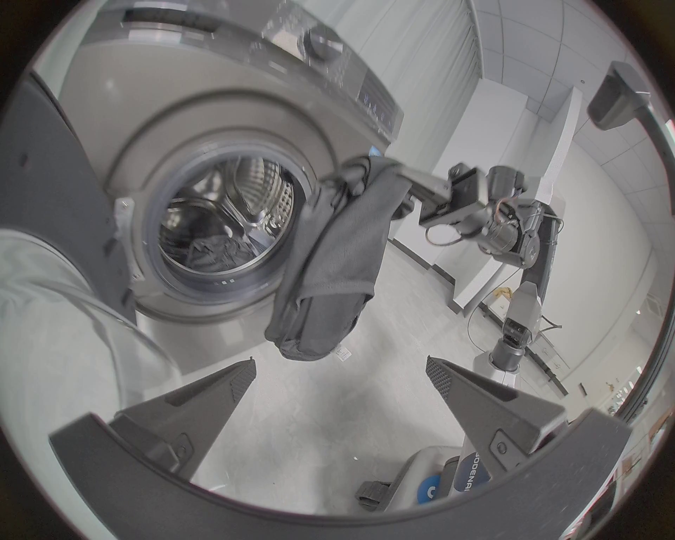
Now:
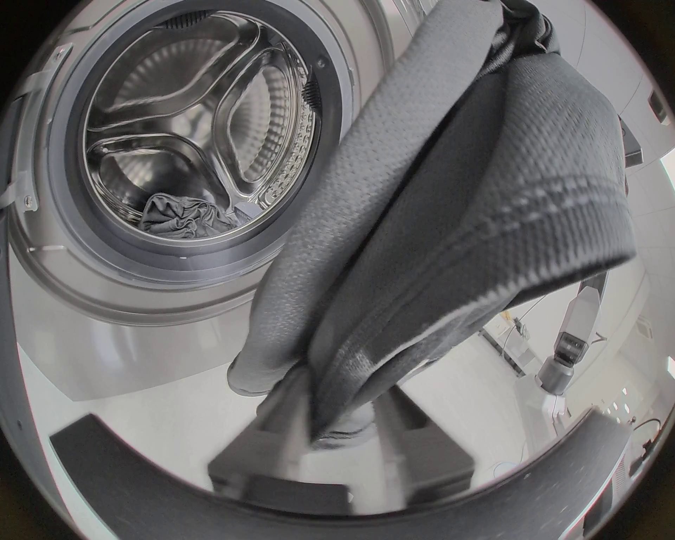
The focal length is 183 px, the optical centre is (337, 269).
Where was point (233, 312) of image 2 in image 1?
[259, 311]
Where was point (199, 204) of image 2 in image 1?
[224, 240]
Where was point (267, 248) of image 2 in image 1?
[275, 271]
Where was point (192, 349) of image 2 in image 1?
[234, 337]
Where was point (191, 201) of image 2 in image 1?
[217, 238]
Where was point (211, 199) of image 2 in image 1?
[230, 232]
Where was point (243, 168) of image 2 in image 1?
[249, 205]
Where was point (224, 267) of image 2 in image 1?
[252, 286]
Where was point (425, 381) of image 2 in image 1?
[419, 358]
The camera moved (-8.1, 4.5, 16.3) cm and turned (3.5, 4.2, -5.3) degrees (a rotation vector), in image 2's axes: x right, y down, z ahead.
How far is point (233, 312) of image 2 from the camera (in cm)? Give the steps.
In image 1: (259, 311)
Lens distortion: too large to triangulate
Depth by eye ≈ 27.8 cm
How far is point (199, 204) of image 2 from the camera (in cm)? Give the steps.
In image 1: (224, 240)
Lens distortion: too large to triangulate
Depth by eye ≈ 32.0 cm
